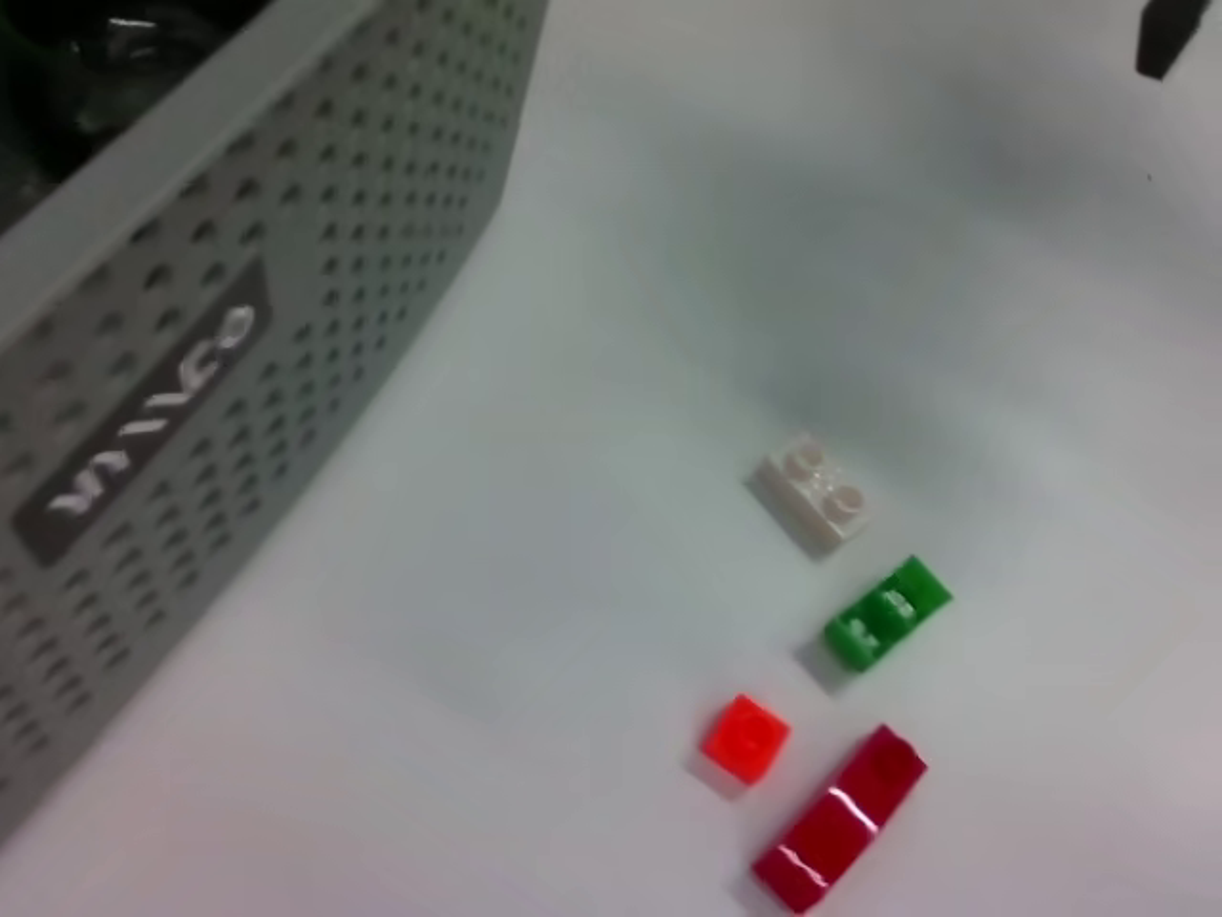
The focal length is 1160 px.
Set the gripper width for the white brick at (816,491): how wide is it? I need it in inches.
0.7 inches
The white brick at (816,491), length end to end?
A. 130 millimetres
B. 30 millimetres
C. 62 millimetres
B.
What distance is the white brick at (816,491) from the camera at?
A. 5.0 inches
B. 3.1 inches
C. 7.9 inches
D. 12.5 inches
D.
